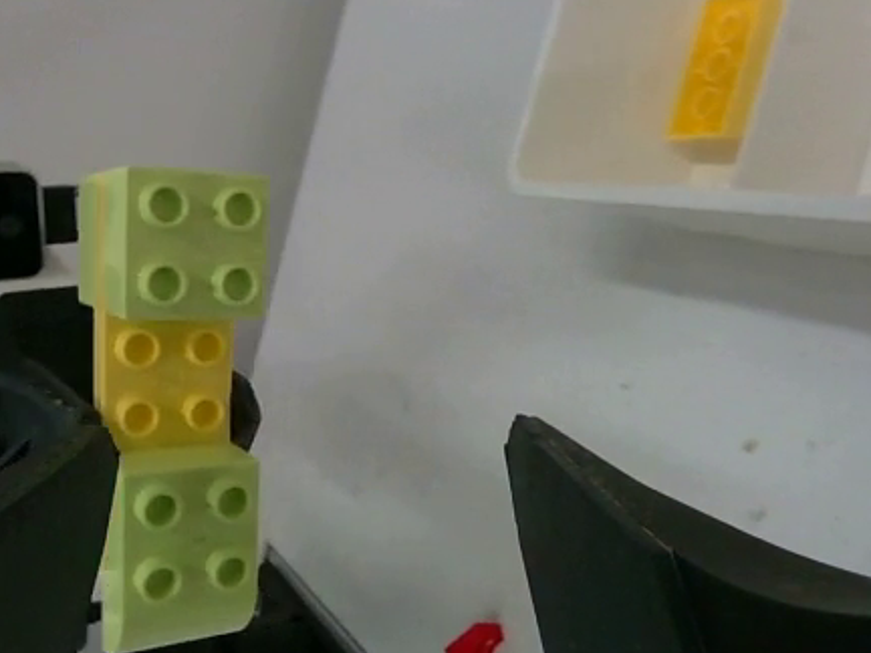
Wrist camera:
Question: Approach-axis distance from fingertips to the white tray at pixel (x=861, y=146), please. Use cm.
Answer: 15.3 centimetres

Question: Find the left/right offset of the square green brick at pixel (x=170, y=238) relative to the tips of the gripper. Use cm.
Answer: Left 3.0 centimetres

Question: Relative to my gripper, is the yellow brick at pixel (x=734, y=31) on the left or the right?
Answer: Right

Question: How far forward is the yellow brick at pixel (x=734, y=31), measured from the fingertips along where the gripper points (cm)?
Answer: 22.1 centimetres

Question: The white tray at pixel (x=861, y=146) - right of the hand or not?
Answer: Yes

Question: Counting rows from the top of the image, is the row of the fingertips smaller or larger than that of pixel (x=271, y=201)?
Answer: Larger

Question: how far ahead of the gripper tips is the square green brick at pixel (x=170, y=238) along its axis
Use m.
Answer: 0.044 metres

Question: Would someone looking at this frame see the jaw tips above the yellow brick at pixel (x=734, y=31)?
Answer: No

